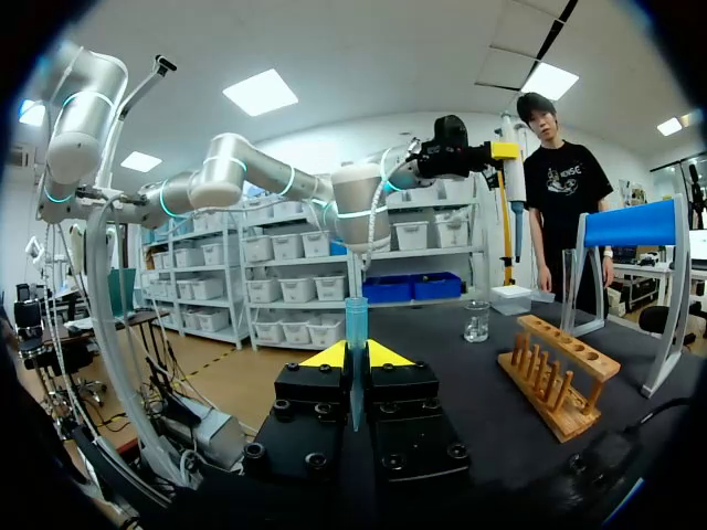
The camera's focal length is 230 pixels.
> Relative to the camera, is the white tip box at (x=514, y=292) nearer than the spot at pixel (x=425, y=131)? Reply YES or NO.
YES
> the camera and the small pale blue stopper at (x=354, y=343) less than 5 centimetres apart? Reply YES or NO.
NO
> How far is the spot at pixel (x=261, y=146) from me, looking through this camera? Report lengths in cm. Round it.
274
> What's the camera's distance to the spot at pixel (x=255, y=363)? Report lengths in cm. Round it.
189
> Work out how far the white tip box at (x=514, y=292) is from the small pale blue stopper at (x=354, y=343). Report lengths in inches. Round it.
27
